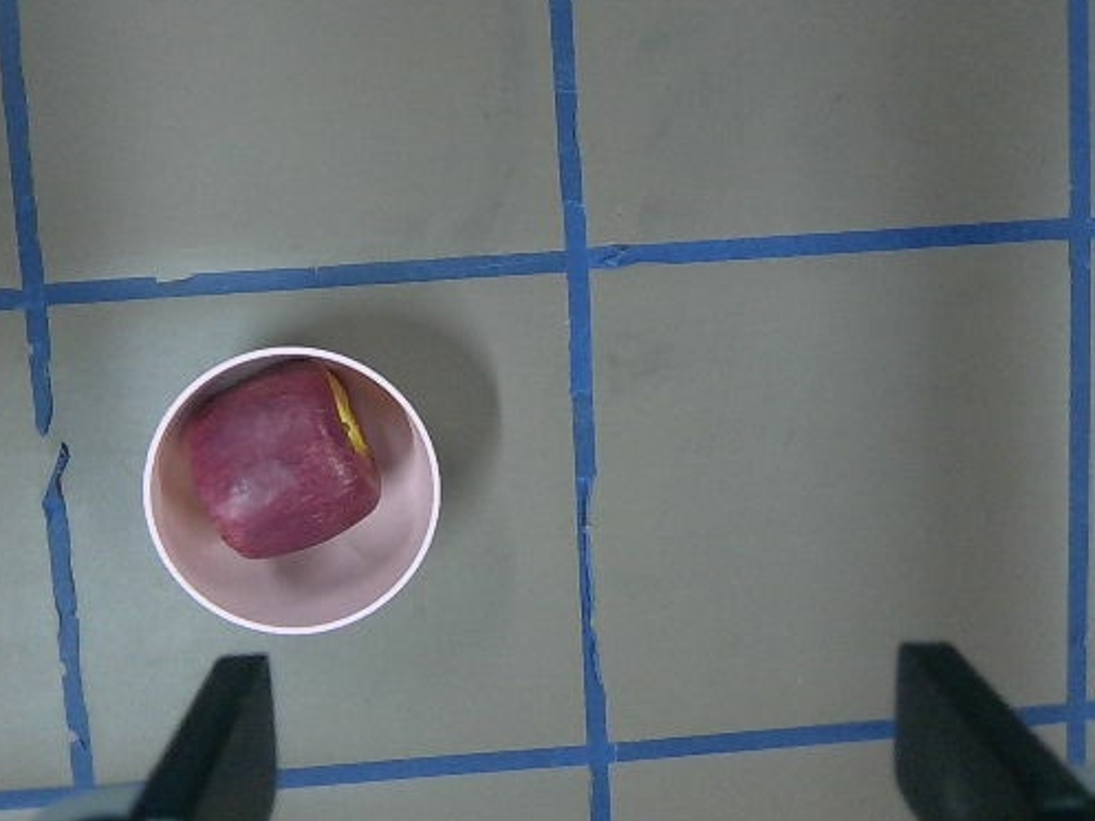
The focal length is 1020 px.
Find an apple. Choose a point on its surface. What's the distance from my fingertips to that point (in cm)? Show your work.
Where the fingertips would meet: at (578, 673), depth ≈ 16.0 cm
Apple: at (280, 456), depth ≈ 40.6 cm
Forward = object depth - fingertip depth = 40.6 - 16.0 = 24.6 cm
Right of the fingertips ≈ -9.9 cm
Down from the fingertips ≈ 0.2 cm
Distance = √(forward² + right² + down²) = √(24.6² + (-9.9)² + 0.2²) = 26.5 cm
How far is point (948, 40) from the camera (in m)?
0.464
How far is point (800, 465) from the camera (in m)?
0.480
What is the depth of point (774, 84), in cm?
46.2
